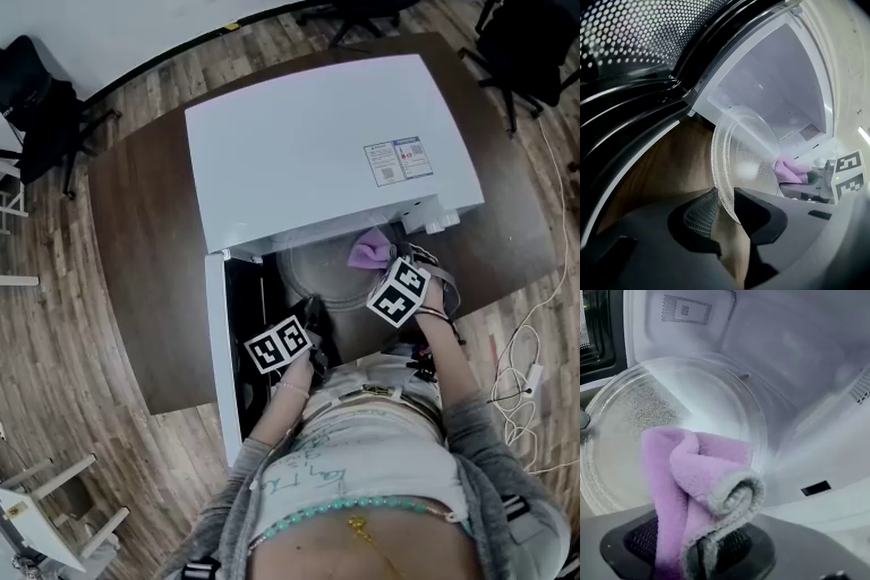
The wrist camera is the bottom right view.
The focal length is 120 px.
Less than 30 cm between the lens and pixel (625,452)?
Yep
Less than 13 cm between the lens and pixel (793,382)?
Nope
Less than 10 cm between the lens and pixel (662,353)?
Nope
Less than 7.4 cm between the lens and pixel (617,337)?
Nope
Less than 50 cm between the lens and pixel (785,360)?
Yep
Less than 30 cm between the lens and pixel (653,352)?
Yep
